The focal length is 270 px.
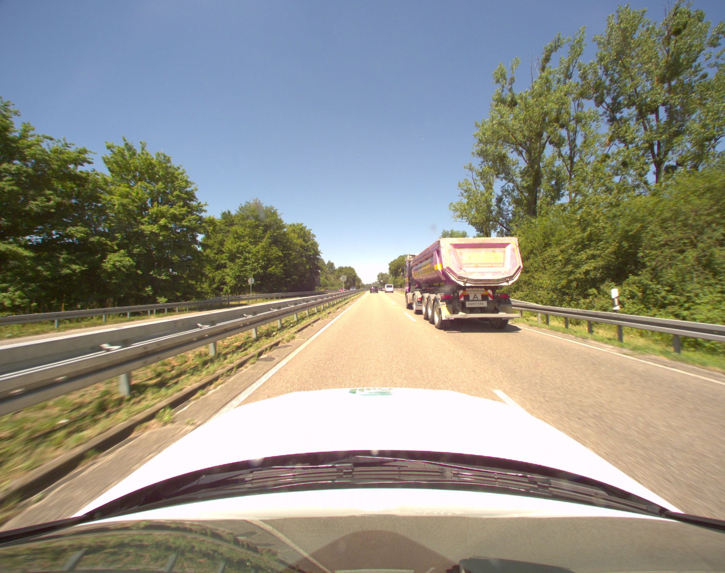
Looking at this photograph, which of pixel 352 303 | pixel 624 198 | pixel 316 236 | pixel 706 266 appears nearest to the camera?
pixel 706 266

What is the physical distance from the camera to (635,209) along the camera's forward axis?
32.2 ft

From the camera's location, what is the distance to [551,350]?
635cm

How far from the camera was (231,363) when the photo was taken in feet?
16.7

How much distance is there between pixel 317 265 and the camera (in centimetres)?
6937

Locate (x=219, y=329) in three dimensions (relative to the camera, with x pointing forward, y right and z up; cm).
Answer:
(530, -289, -86)

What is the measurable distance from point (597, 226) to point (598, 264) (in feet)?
6.33

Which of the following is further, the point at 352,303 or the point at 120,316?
the point at 352,303

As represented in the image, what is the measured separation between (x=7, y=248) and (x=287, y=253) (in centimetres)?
3489

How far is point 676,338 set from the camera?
23.5 ft

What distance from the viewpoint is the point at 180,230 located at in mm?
21961

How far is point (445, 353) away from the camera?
620 centimetres

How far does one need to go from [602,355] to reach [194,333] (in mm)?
8618

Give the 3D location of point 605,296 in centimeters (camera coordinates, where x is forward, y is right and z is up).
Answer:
(1063, 934, -43)

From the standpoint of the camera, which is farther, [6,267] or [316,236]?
[316,236]

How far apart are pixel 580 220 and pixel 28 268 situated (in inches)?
1119

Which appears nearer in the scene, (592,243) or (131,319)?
(592,243)

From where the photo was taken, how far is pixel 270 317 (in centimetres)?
816

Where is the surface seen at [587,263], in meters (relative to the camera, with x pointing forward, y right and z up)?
(11.38, 9.23, 0.87)

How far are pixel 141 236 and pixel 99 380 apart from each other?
19763 millimetres

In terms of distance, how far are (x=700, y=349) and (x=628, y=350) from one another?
237cm

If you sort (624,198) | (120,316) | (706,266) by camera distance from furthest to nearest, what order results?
(120,316)
(624,198)
(706,266)

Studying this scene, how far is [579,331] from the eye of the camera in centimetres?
831
